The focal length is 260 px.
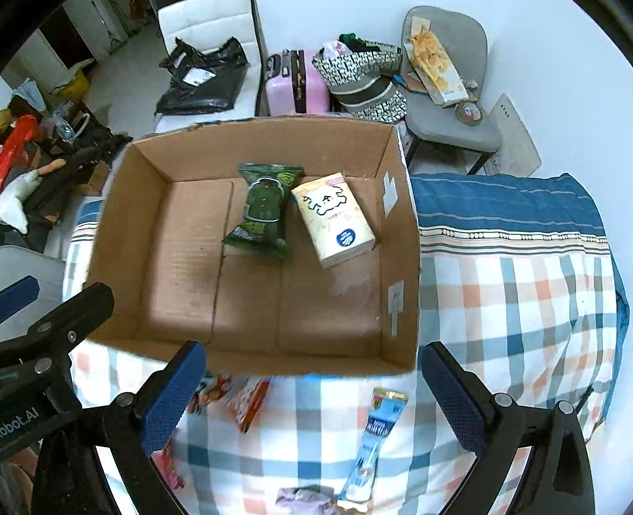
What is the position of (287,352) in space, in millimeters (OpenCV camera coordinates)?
(-33, 107, 281)

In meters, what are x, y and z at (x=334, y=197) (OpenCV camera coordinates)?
(0.020, -0.066, 0.282)

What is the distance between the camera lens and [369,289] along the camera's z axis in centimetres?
30.2

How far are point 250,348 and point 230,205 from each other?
0.621 ft

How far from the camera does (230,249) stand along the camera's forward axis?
1.047ft

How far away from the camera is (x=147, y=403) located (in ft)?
0.196

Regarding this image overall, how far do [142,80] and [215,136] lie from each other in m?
2.488

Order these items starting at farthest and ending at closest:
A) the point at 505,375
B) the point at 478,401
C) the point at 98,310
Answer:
the point at 505,375 → the point at 98,310 → the point at 478,401

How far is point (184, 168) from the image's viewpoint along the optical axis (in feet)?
1.050

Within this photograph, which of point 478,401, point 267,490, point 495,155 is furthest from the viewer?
point 495,155

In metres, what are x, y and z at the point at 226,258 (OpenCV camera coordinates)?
(-0.114, 0.001, 0.316)

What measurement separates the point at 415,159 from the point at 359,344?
45.07 inches

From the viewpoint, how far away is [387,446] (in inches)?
9.63

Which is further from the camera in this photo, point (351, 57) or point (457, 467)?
point (351, 57)

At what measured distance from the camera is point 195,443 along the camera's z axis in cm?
24.3

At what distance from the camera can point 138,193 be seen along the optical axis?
0.943 ft

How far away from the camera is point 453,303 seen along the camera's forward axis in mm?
295

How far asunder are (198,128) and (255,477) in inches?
16.88

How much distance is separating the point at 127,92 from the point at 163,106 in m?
1.654

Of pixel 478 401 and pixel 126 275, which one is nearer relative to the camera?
pixel 478 401

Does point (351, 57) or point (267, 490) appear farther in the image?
point (351, 57)

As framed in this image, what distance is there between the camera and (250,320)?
292 millimetres

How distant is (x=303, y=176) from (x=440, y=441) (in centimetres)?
40.0
